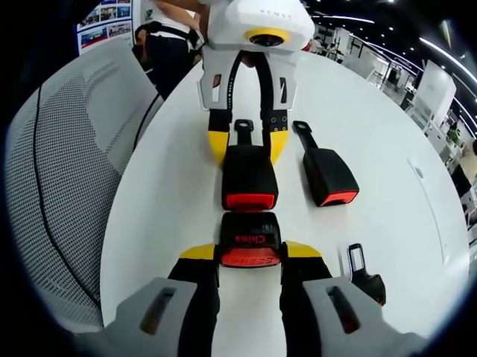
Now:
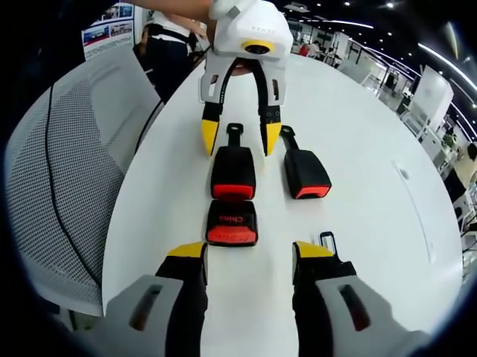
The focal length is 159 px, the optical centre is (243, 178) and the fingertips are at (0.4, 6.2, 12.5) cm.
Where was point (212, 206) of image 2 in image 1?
[225, 219]
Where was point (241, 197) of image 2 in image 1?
[259, 207]
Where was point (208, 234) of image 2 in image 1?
[223, 258]
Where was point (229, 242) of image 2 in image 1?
[250, 266]
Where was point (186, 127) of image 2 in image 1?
[187, 127]
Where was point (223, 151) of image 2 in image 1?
[232, 152]
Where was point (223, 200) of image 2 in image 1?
[238, 212]
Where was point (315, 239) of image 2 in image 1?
[343, 252]
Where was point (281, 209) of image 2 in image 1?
[303, 218]
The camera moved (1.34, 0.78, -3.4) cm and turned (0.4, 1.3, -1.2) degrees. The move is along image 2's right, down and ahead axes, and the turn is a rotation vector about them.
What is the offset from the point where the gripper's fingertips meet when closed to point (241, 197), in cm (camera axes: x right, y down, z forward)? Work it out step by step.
In image 1: (259, 207)
Lens distortion: small
Without the rotation = (259, 207) rotated by (-0.4, -1.3, 1.2) degrees = (255, 208)
Disparity in x = 255 − 241 = 14 px
Pixels from centre = 255 − 243 = 12 px
Depth = (focal length × move right − pixels from centre × move ahead) / disparity = (159 × 1.34 − 12 × (-3.4)) / 14 = (213.06 − (-40.8)) / 14 = 253.86 / 14 = 18.1 cm
Right of the camera = (x − centre x) × depth / focal length = (241 − 243) × 18.1 / 159 = -0.2 cm
Down from the camera = (y − centre y) × depth / focal length = (197 − 178) × 18.1 / 159 = 2.2 cm
Offset = (right, down, depth) − fingertips = (-0.2, 2.2, 18.1) − (0.4, 6.2, 12.5) = (-0.6, -4.0, 5.6) cm
Is that point where the fingertips would close? no
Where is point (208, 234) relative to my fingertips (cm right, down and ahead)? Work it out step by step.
In image 1: (223, 258)
Lens distortion: too large to triangulate
Depth ≈ 14.1 cm
Right of the camera ≈ -3.3 cm
Down from the camera ≈ 5.4 cm
Offset = (right, down, depth) − fingertips = (-3.3, 5.4, 14.1) − (0.4, 6.2, 12.5) = (-3.7, -0.8, 1.6) cm
Is that point where the fingertips would close? no
